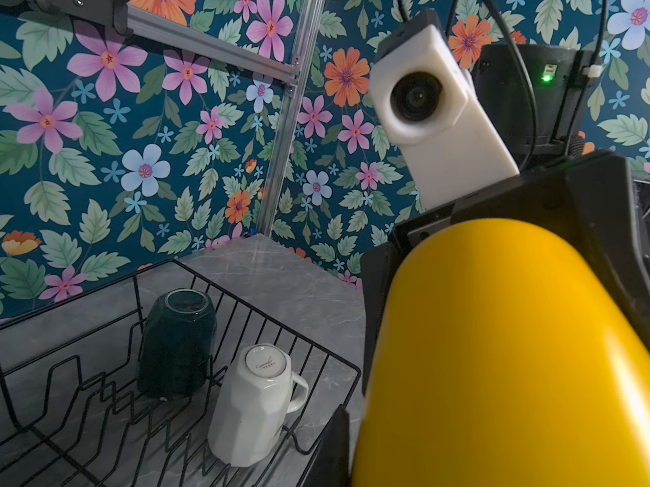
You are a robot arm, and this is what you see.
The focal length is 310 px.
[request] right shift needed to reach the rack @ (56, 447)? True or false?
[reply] false
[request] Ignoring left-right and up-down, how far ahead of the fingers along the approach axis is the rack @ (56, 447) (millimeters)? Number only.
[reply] 141
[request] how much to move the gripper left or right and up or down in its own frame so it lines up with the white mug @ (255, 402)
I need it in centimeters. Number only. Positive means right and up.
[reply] [-12.0, -19.7]
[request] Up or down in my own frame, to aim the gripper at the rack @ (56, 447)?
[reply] down
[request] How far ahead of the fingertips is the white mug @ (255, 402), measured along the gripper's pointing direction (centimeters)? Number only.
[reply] 16.1
